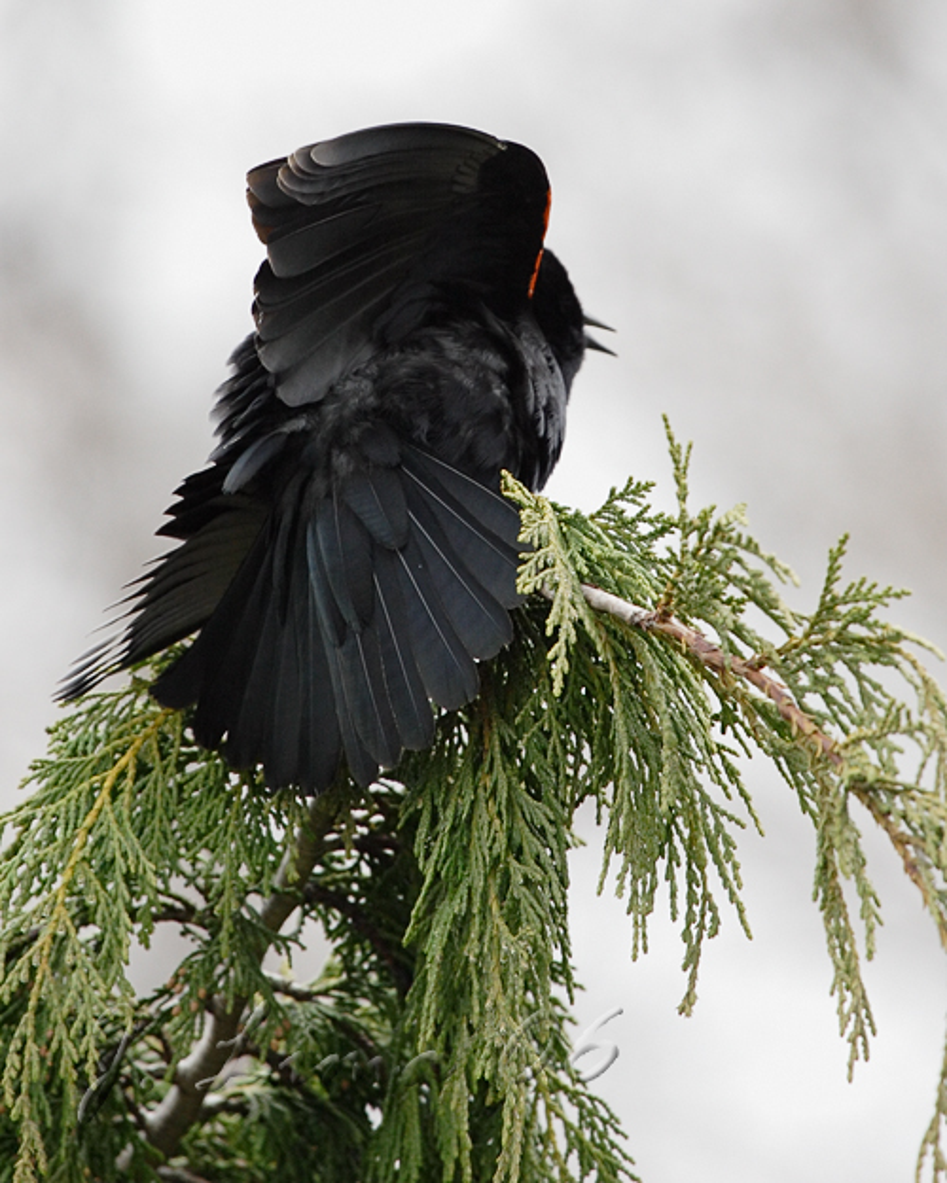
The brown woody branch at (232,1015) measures 10 millimetres across.
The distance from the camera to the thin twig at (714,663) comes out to 433 millimetres.
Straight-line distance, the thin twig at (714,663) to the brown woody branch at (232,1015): 208 millimetres.
